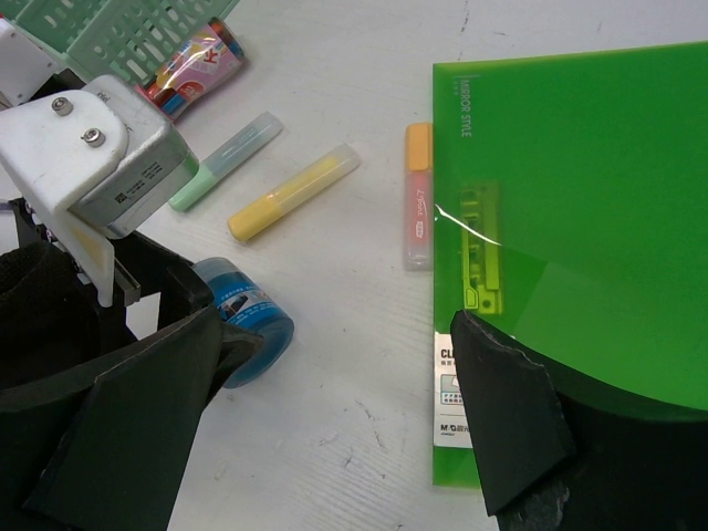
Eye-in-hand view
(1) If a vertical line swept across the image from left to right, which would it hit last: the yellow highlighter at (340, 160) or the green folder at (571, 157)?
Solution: the green folder
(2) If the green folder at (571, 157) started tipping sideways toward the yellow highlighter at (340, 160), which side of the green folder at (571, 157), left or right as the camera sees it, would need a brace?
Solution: left
